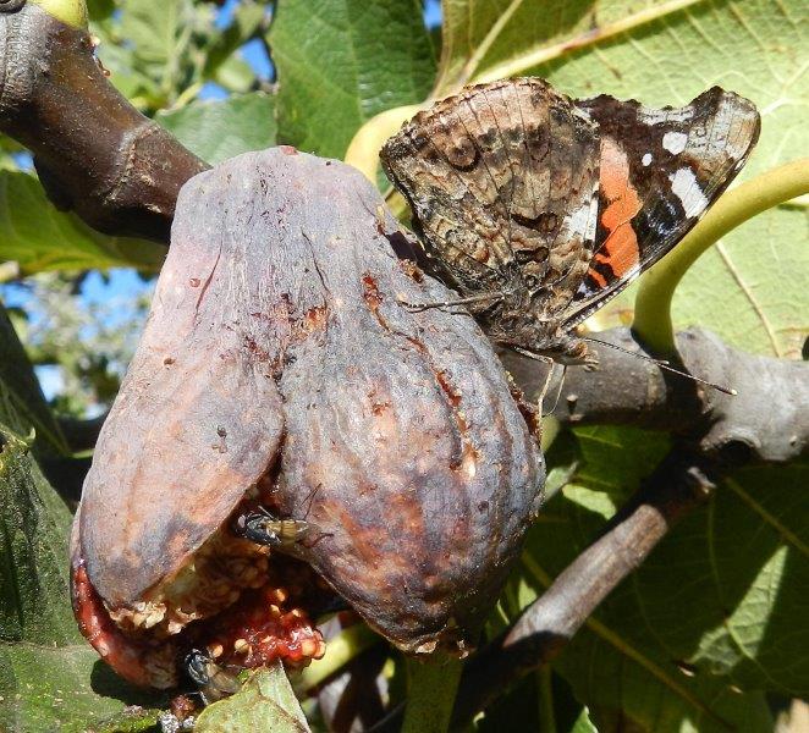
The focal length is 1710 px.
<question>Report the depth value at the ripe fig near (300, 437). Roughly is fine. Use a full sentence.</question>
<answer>The estimated depth of the ripe fig near (300, 437) from the camera is 16 centimetres.</answer>
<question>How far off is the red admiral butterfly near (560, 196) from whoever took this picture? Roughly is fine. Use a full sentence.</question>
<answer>The red admiral butterfly near (560, 196) is at a depth of 20 centimetres.</answer>
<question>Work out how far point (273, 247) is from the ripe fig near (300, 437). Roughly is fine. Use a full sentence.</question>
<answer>In the real scene, point (273, 247) and the ripe fig near (300, 437) are separated by 2 centimetres, point to point.</answer>
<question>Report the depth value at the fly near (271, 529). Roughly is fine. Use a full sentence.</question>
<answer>From the viewpoint of this photo, the fly near (271, 529) is 16 centimetres away.</answer>
